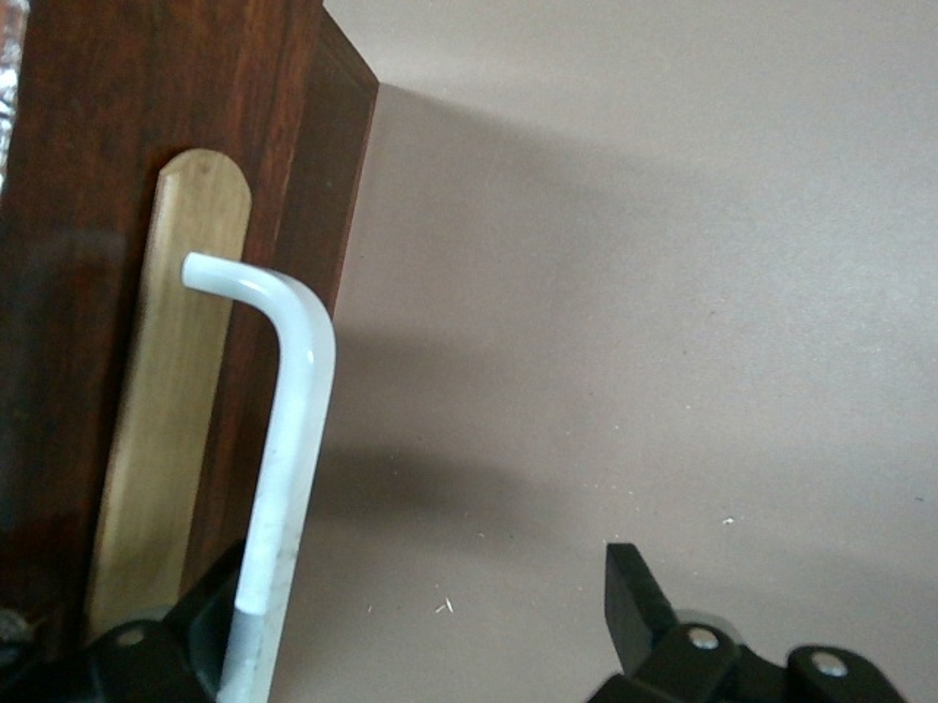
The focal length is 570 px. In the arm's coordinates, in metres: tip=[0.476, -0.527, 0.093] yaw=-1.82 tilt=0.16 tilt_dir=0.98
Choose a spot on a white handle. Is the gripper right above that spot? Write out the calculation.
White handle: at (282, 456)
Going straight down, the gripper lands at: (486, 481)
Error right in the image ≈ -0.021 m
Error up in the image ≈ 0.044 m
Image right, in the arm's axes = (cos(yaw), sin(yaw)) = (cos(-1.82), sin(-1.82)) = (-0.247, -0.969)
Image up, in the arm's axes = (-sin(yaw), cos(yaw)) = (0.969, -0.247)
Move = error right × image right + error up × image up = -0.021 × (-0.247, -0.969) + 0.044 × (0.969, -0.247) = (0.048, 0.009) m
New position = tip + move = (0.476, -0.527) + (0.048, 0.009) = (0.524, -0.518) m
Distance to move = √(0.048² + 0.009²) = 0.049 m
Lined up (within 0.02 m)? 0.049 ≥ 0.02, so no
